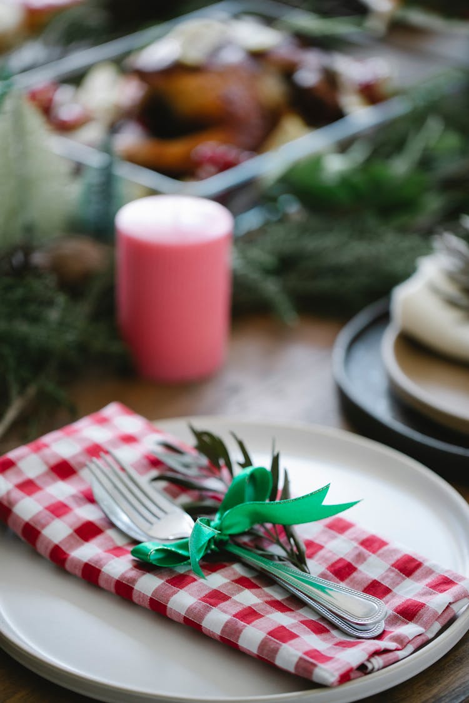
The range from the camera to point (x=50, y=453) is 69.9 centimeters.
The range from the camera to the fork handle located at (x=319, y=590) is 60.3 centimeters.
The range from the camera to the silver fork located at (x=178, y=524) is 64.6 centimeters.
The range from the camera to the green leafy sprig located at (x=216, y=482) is 69.5 centimeters.
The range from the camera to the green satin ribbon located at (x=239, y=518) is 63.6 centimeters.
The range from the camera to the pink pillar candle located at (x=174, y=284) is 84.9 centimeters.
